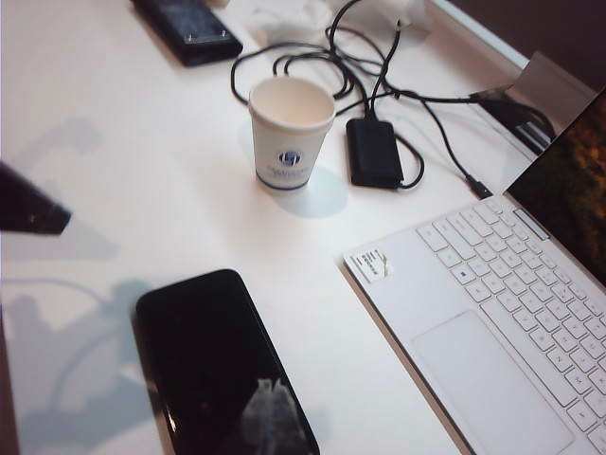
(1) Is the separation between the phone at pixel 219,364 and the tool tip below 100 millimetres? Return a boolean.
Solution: false
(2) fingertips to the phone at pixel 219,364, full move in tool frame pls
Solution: left: 56 millimetres; down: 155 millimetres; forward: 140 millimetres
